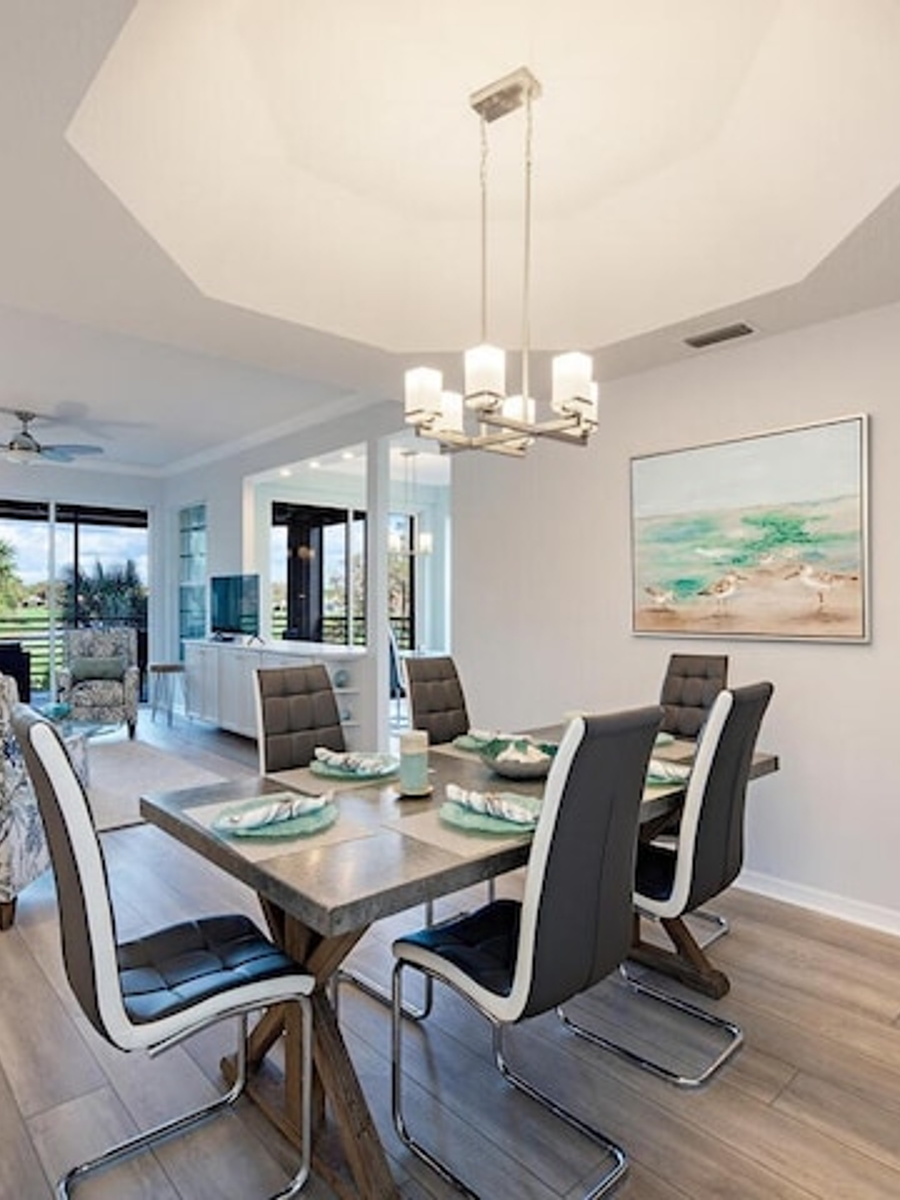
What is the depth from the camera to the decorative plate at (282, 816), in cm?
186.4
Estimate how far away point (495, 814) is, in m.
1.90
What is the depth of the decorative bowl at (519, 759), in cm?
241.2
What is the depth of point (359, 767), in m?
2.45
